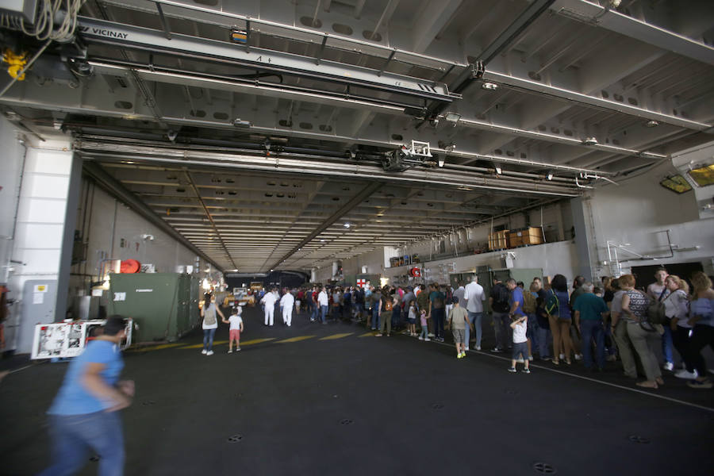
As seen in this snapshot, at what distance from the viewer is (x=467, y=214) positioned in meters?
17.5

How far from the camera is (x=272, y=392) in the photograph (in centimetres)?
506

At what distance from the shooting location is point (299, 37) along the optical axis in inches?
198

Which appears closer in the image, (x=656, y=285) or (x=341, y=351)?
(x=656, y=285)

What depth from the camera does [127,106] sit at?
694cm

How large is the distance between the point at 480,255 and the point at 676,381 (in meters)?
12.3

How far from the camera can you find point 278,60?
17.3ft

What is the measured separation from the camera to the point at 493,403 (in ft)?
14.4

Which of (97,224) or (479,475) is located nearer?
(479,475)

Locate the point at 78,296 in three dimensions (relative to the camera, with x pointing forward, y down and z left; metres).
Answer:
(9.29, 1.73, 8.29)

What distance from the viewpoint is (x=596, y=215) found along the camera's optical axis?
12172 millimetres

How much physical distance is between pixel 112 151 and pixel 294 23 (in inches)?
241

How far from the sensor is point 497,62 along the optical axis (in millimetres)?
6000

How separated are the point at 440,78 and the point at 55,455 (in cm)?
722

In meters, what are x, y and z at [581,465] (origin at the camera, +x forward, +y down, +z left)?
(2.88, 2.09, -2.06)

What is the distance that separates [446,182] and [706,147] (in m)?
7.04

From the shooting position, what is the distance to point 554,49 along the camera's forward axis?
6.00 m

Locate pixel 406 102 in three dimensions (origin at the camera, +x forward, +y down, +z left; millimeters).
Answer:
(6945, -3006, -1102)

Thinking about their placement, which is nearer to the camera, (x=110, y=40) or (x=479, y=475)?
(x=479, y=475)

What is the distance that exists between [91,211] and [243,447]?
10374mm

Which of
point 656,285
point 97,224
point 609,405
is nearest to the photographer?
point 609,405

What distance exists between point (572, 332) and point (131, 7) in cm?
1094

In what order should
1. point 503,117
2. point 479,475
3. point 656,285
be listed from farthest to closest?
point 503,117
point 656,285
point 479,475
